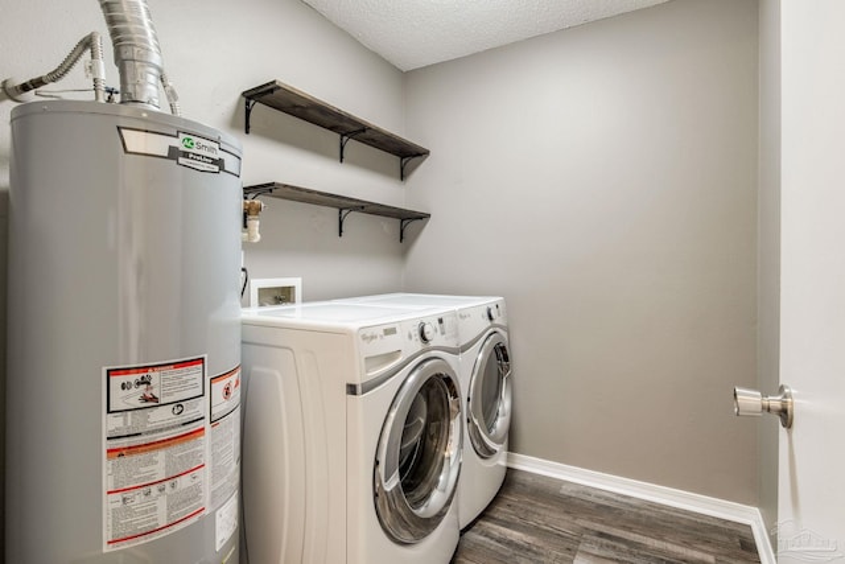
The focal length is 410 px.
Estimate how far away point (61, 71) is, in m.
1.063
